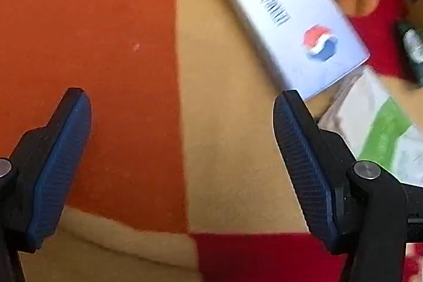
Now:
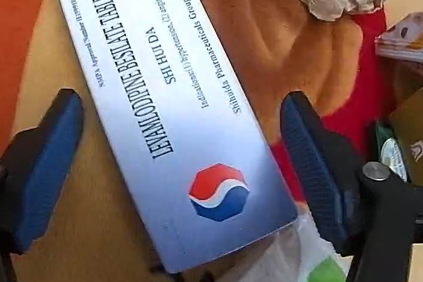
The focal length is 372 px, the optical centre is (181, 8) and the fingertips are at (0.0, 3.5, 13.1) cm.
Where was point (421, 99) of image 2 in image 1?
out of view
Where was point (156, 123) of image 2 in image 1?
[276, 3]
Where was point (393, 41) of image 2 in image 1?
out of view
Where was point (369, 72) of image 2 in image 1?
out of view
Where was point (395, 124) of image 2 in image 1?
[410, 20]
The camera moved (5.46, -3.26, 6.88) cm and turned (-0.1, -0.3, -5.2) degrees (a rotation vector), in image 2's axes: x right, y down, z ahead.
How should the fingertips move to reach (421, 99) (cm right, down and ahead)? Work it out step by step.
Same point in image 1: out of view, so can't triangulate
Estimated depth: about 13.9 cm
Right of the camera: about 10.9 cm
Down from the camera: about 4.1 cm
From the fingertips = (right, down, depth) - fingertips = (10.9, 4.1, 13.9) - (0.0, 3.5, 13.1) = (10.9, 0.6, 0.8) cm
Is that point where the fingertips would close? no
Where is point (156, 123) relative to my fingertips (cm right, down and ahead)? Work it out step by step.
Same point in image 1: (276, 3)
Lens distortion: small
Corrected for the turn = (276, 3) rotated by (0.1, 0.3, 5.2) degrees = (278, 11)
Disparity in x = 278 - 156 = 122 px
Pixels from centre = 278 - 181 = 97 px
Depth = (focal length * move right - pixels from centre * move ahead) / disparity = (372 * 5.46 - 97 * 6.88) / 122 = (2031.12 - 667.36) / 122 = 1363.76 / 122 = 11.2 cm
Right of the camera: about -0.8 cm
Down from the camera: about 3.6 cm
From the fingertips = (right, down, depth) - fingertips = (-0.8, 3.6, 11.2) - (0.0, 3.5, 13.1) = (-0.8, 0.1, -1.9) cm
Is that point where the fingertips would close? yes
